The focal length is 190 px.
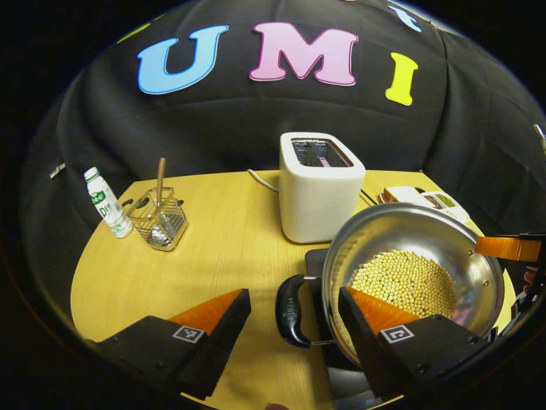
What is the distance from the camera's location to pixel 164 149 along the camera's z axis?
56.5cm

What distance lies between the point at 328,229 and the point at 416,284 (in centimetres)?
18.3

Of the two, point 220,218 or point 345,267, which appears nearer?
point 345,267

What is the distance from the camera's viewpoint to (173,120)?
504 millimetres

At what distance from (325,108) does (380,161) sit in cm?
37.7

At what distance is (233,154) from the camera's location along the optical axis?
0.64 meters

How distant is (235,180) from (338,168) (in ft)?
1.23

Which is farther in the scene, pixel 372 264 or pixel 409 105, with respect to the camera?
pixel 409 105

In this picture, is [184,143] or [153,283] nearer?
[153,283]

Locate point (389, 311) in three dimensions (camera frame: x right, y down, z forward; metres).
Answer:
(0.072, 0.079, 0.083)

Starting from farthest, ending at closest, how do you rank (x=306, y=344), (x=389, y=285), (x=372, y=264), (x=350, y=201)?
(x=350, y=201) → (x=372, y=264) → (x=389, y=285) → (x=306, y=344)

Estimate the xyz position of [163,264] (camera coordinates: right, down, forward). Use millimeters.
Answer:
(-224, 131, 307)

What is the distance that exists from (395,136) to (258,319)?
859mm

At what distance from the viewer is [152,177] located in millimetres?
623

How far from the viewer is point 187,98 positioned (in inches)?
18.27

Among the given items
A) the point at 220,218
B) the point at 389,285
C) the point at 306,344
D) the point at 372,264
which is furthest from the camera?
the point at 220,218

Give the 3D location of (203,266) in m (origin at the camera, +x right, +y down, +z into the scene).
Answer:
(-0.132, 0.126, 0.309)

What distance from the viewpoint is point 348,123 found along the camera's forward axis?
1.923 feet

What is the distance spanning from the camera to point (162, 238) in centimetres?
31.1

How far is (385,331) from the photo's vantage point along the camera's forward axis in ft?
0.19

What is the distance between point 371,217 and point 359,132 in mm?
561

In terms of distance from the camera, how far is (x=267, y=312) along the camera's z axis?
0.24 metres

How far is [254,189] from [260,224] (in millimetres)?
145
